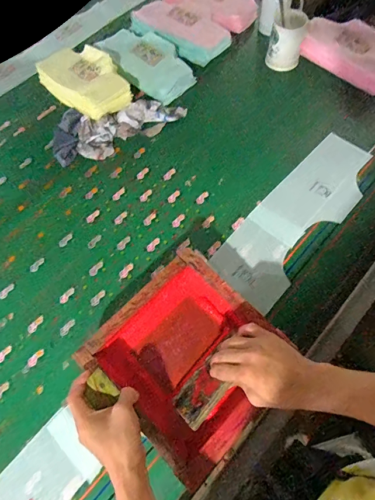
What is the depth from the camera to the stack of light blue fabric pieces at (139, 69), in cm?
89.9
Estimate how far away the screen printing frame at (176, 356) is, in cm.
51.8
